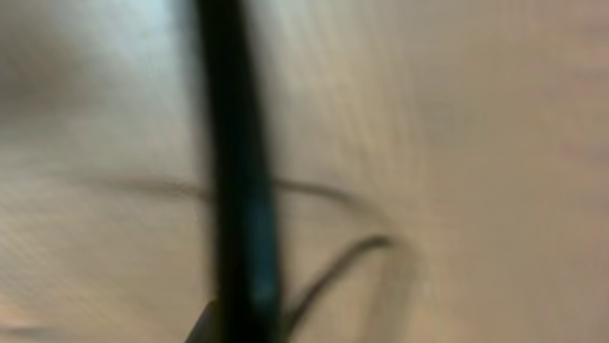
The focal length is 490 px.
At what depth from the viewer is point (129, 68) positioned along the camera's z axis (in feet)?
0.496

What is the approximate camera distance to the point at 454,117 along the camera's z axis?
0.252 meters

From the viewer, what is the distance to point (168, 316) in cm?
22.2

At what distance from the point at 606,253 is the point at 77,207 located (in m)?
0.467

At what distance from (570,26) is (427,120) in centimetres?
9.3

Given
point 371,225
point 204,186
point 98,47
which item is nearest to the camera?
point 98,47

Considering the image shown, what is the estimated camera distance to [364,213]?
0.842 feet

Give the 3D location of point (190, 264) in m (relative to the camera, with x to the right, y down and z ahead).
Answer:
(-0.051, 0.041, 0.212)

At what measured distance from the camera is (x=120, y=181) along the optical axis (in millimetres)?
172

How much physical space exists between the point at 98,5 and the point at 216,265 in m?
0.127

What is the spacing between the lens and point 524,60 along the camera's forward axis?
256mm

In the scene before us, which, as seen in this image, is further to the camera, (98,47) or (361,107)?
(361,107)

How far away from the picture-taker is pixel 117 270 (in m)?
0.192

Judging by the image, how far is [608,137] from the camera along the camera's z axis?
0.349 meters

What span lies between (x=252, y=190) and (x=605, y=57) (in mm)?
222

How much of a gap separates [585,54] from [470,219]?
4.37 inches

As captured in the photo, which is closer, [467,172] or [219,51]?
[219,51]

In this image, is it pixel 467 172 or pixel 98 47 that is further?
pixel 467 172

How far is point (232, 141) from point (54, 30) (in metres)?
0.077

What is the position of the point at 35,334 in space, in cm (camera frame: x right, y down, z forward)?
(-11.0, 6.7, 18.7)

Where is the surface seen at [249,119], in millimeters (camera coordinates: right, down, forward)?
(-22, -20, 188)

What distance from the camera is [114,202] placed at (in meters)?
0.175

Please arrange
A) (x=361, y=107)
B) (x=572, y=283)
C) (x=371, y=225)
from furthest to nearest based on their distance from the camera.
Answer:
(x=572, y=283) → (x=371, y=225) → (x=361, y=107)
